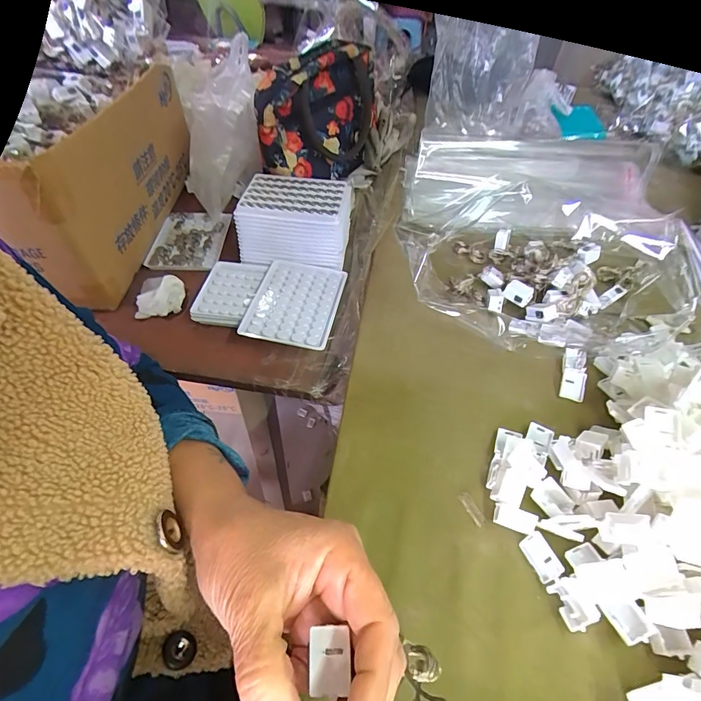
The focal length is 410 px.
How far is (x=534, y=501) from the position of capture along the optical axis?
0.985ft

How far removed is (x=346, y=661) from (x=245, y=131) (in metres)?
0.58

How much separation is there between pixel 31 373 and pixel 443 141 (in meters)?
0.56

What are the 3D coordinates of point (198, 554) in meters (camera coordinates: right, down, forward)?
(-0.079, 0.105, 0.213)

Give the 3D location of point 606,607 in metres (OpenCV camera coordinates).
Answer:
(0.155, 0.156, 0.250)

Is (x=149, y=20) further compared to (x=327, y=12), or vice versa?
(x=327, y=12)

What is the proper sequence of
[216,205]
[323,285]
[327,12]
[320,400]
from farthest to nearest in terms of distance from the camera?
[327,12] > [216,205] > [323,285] > [320,400]

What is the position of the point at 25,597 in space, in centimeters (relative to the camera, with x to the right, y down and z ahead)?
(-15.3, 11.7, 19.4)

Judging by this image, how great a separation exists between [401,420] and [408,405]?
0.02 m

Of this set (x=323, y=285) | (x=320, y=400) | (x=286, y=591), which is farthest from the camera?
(x=323, y=285)

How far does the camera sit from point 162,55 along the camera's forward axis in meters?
0.54

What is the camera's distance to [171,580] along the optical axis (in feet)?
0.74

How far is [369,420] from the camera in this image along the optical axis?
13.66 inches

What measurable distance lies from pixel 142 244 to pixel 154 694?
46.4cm

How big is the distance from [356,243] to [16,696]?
1.648 ft

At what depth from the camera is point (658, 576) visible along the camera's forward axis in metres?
0.25

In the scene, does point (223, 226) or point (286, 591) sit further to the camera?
point (223, 226)

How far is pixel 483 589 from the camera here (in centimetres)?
26.6

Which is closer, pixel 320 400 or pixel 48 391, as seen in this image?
pixel 48 391

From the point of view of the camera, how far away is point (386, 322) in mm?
423

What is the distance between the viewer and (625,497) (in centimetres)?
26.9

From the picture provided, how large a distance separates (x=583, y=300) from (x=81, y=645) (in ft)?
1.51

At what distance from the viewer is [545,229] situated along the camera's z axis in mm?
521
